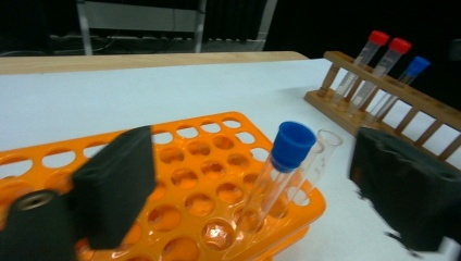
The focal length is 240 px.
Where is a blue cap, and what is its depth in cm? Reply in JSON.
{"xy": [295, 138], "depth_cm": 10.3}
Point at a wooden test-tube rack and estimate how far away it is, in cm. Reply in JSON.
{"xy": [423, 103], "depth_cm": 27.0}
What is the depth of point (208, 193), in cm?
15.5
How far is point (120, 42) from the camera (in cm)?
187.3
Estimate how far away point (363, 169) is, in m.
0.082
